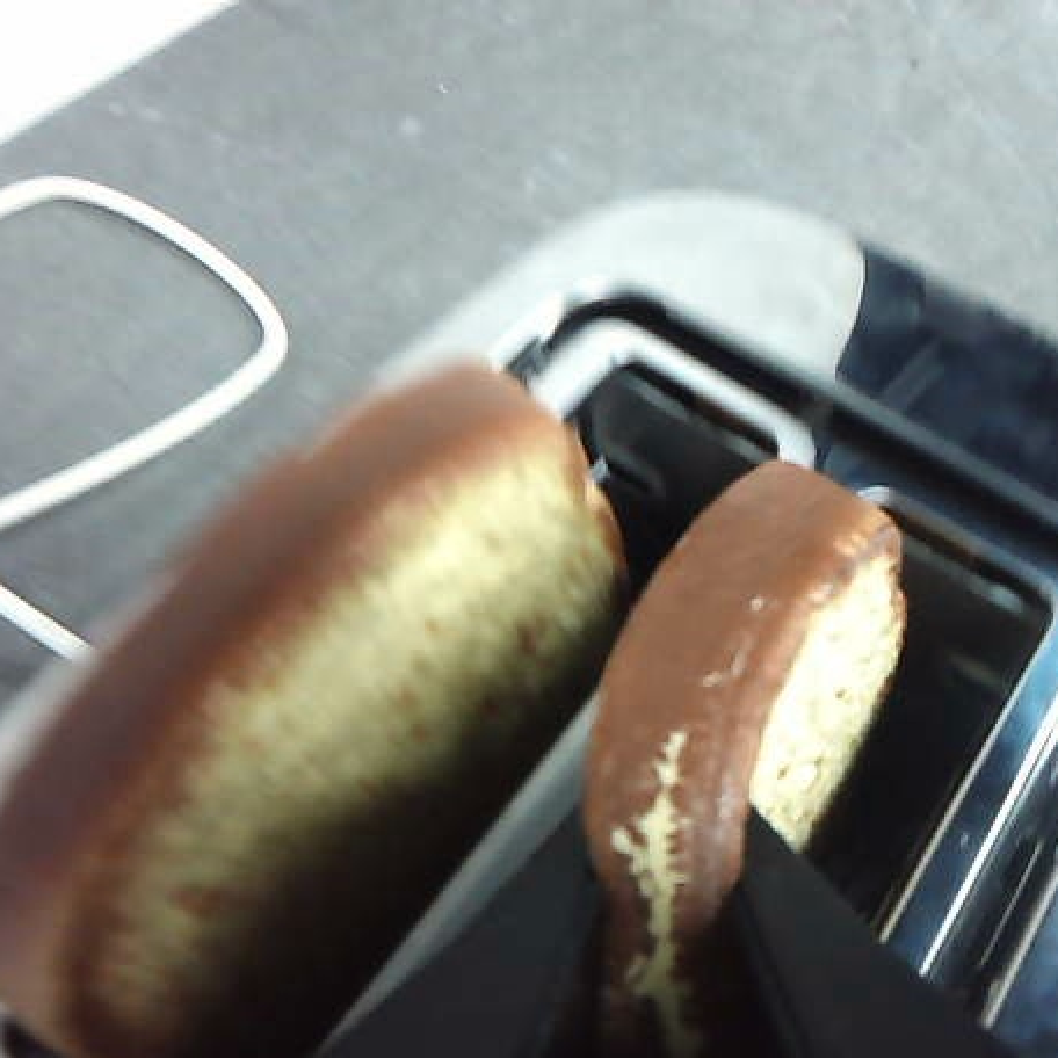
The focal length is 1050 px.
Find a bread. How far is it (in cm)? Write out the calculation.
Position in the image: (272, 766)
Edges: (51, 1047), (551, 416)
Span in pixels = sqrt((551 - 51)**2 + (1047 - 416)**2) = 805 px
True span ~ 9.8 cm
Depth = focal length * true span / span in pixels = 1050 * 9.8 / 805 = 12.8 cm
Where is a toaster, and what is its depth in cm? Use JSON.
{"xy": [950, 950], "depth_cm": 14.6}
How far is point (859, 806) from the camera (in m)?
0.164
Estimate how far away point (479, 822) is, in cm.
17.0
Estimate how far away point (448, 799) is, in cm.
16.3
